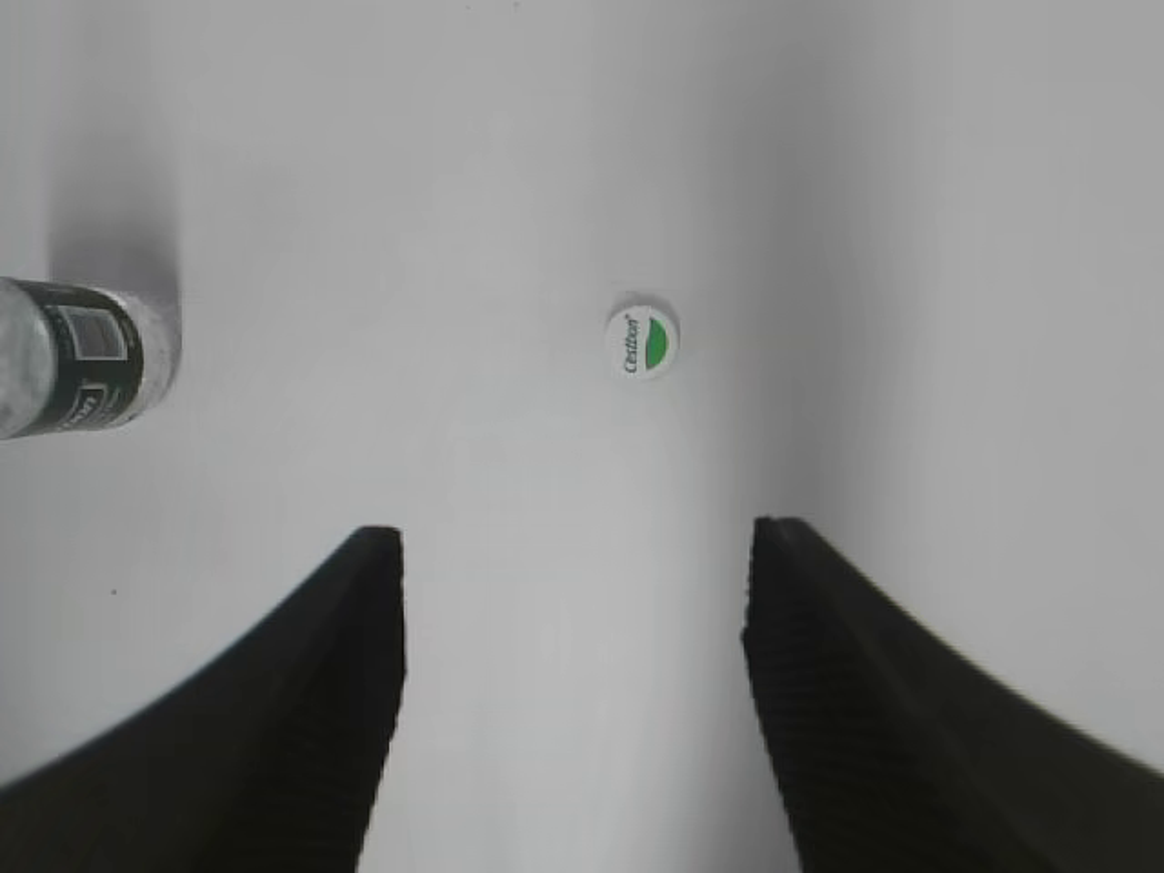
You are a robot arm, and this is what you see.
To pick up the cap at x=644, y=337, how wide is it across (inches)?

~1.2 in

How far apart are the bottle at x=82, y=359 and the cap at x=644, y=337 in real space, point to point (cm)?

~21.1 cm

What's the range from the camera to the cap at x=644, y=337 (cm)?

~36.5 cm

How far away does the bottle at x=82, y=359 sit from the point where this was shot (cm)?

~32.9 cm

